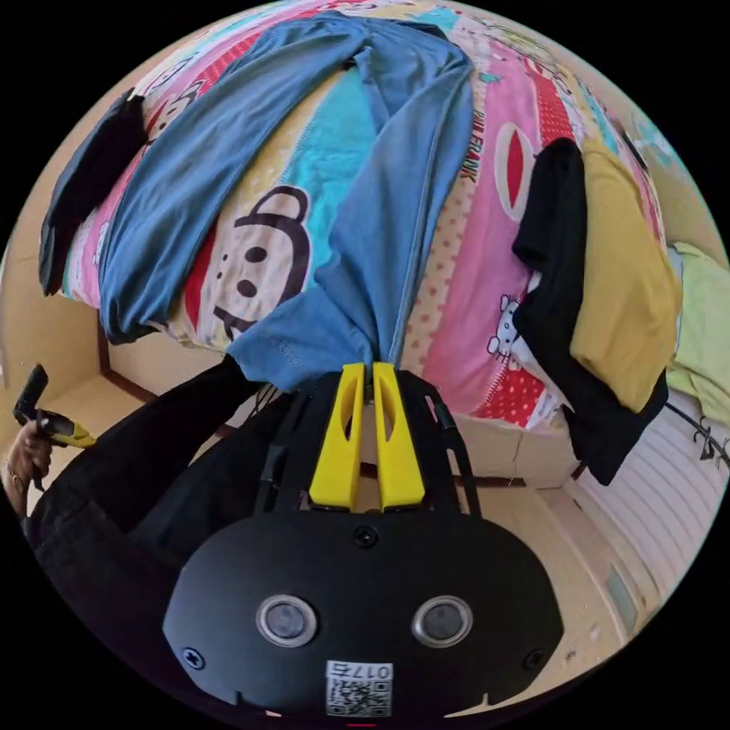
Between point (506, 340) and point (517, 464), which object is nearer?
point (506, 340)

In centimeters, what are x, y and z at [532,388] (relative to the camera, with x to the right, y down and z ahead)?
(24.6, 2.5, 25.3)

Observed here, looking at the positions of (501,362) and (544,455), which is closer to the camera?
(501,362)

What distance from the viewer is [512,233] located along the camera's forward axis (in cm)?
19.3

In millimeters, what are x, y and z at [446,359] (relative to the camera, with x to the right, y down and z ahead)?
(92, -13, 229)

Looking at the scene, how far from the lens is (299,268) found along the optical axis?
0.631 feet

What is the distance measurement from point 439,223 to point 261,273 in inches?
7.87

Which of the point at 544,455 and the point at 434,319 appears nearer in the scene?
the point at 434,319

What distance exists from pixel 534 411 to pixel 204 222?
0.510 m

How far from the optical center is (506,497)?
101.7 centimetres

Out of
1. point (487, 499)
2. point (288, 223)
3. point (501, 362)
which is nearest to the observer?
point (288, 223)

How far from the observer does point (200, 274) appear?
0.184m

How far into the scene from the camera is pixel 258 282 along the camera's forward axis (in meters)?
0.193

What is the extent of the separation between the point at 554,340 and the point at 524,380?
109 millimetres

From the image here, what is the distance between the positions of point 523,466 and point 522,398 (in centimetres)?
136.9

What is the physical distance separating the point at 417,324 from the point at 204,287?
0.247m

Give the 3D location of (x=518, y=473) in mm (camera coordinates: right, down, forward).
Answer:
(1072, 716, 1141)

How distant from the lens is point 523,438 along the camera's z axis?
3.480 ft

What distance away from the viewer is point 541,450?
109.6cm

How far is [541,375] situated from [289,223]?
0.362m

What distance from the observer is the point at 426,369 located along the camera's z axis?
0.232 metres

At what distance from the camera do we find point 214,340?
8.53 inches

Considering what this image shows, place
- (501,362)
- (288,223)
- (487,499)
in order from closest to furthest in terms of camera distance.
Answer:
(288,223), (501,362), (487,499)
